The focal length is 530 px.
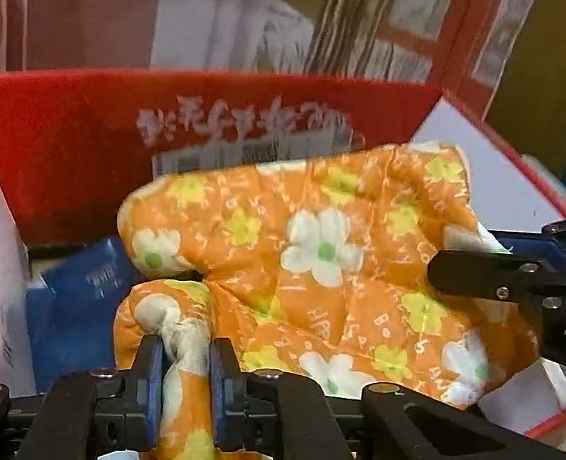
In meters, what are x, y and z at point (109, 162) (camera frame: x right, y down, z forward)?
(-0.090, -0.035, 0.267)

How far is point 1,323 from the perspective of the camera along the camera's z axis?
173 mm

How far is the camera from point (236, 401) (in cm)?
10.0

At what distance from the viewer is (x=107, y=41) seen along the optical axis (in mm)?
394

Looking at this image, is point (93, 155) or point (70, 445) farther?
point (93, 155)

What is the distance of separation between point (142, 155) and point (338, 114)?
0.389 feet

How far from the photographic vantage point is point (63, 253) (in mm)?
291

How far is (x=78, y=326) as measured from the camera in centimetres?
21.5

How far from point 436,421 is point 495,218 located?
237 millimetres

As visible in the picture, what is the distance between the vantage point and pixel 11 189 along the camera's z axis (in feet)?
0.816

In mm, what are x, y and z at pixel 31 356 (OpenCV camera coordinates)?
(-107, 56, 208)

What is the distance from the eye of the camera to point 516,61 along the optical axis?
1.806ft

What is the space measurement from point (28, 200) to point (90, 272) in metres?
0.067

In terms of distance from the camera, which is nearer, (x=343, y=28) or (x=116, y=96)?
(x=116, y=96)

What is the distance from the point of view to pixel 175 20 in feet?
1.316

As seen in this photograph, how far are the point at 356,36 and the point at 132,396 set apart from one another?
0.428m

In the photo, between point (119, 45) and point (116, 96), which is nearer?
point (116, 96)
